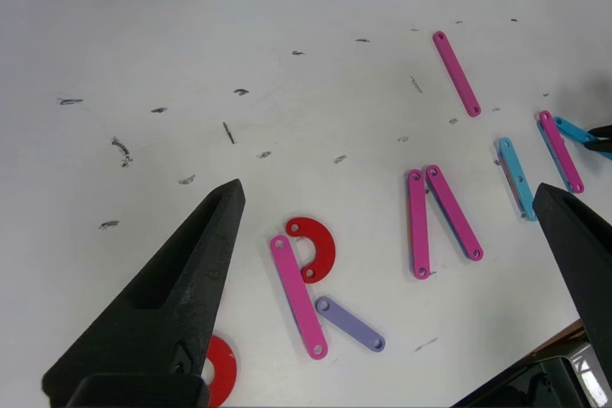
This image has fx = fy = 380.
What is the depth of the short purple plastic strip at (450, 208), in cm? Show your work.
Actual span ≈ 13.0 cm
Edges: (429, 166), (478, 260)
Span in the image = √((478 − 429)² + (260 − 166)²) = 106 px
Distance from the camera = focal length × actual span ÷ span in the image = 380 × 13.0 ÷ 106 = 46.6 cm
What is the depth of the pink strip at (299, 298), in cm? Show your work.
Actual span ≈ 13.1 cm
Edges: (276, 236), (321, 358)
Span in the image = √((321 − 276)² + (358 − 236)²) = 130 px
Distance from the camera = focal length × actual span ÷ span in the image = 380 × 13.1 ÷ 130 = 38.3 cm
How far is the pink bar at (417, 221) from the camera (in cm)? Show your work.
Actual span ≈ 13.1 cm
Edges: (415, 169), (421, 279)
Span in the image = √((421 − 415)² + (279 − 169)²) = 110 px
Distance from the camera = focal length × actual span ÷ span in the image = 380 × 13.1 ÷ 110 = 45.3 cm
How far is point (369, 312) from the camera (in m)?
0.412
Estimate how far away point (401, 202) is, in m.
0.452
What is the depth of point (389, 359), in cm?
40.8
